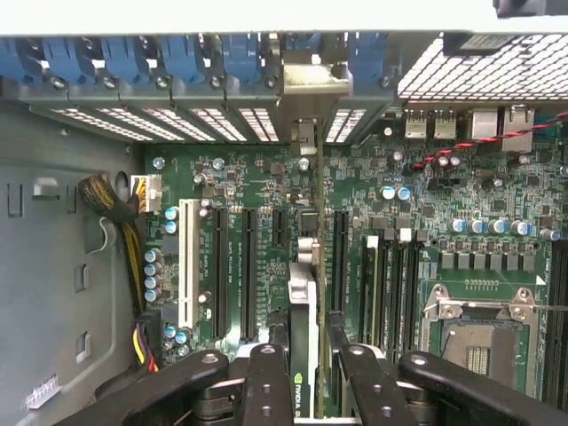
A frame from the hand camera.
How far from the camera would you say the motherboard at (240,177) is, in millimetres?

238mm

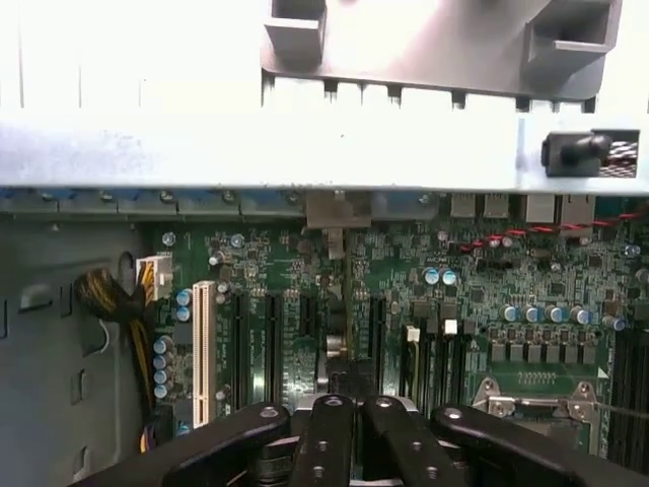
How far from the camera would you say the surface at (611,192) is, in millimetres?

84mm

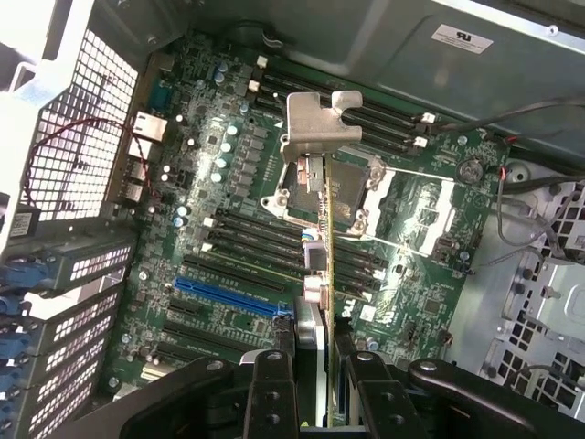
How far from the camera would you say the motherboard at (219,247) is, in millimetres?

303mm

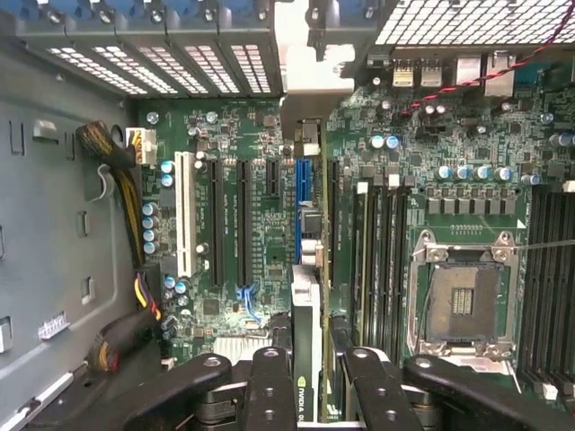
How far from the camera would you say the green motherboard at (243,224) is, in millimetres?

248mm

